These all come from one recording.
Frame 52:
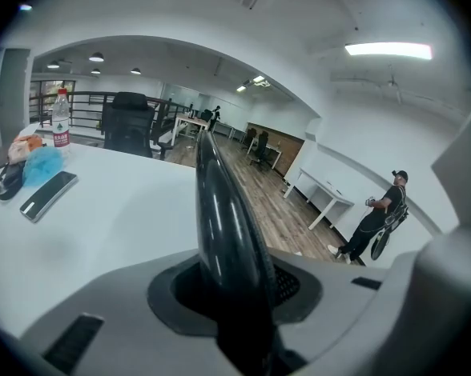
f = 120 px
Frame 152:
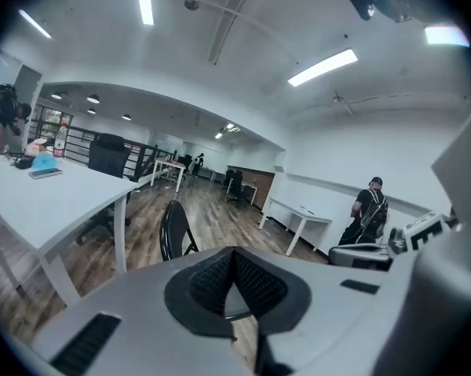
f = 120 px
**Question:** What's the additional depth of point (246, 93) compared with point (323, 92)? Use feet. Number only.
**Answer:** 2.5

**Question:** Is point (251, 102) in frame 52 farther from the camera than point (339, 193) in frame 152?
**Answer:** Yes

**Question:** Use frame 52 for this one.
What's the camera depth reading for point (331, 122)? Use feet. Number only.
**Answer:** 8.3

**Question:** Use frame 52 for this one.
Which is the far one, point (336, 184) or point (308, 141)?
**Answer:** point (308, 141)

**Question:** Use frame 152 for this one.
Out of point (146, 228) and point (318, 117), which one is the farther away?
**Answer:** point (318, 117)

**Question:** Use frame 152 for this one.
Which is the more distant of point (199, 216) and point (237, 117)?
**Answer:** point (237, 117)

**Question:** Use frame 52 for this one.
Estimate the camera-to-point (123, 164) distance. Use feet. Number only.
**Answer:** 1.1

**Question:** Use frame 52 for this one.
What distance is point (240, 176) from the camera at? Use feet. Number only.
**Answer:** 9.0

